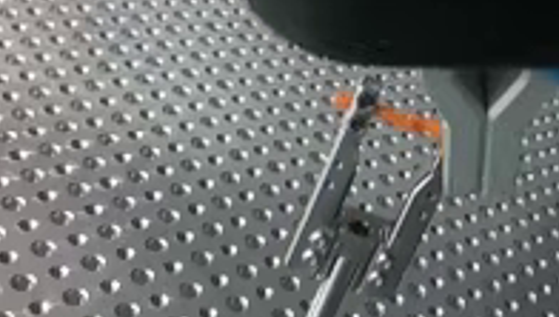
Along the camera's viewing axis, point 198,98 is 48 cm out.
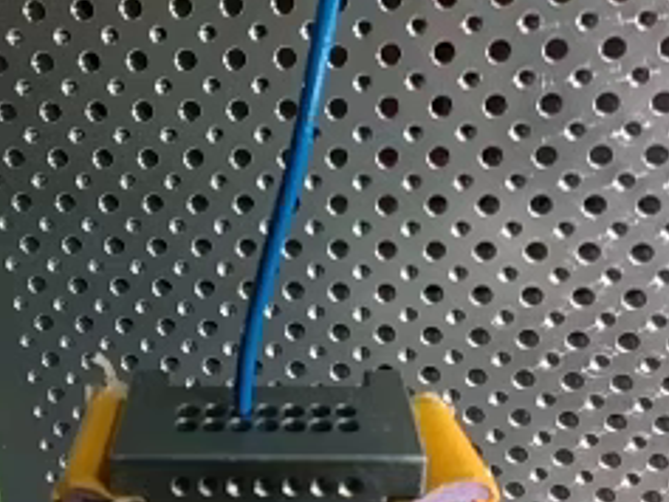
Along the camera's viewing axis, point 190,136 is 35 cm out.
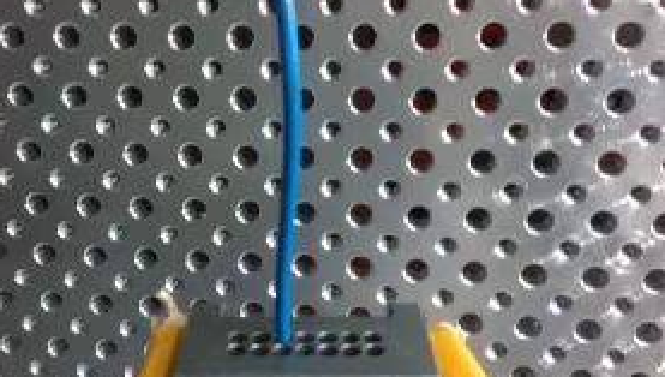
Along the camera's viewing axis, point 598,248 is 25 cm out.
